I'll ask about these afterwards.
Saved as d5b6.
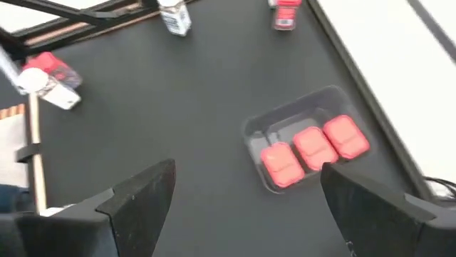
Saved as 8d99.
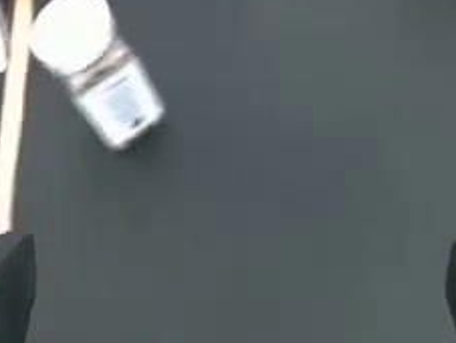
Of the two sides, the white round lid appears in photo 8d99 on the left.
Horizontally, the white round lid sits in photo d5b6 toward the left.
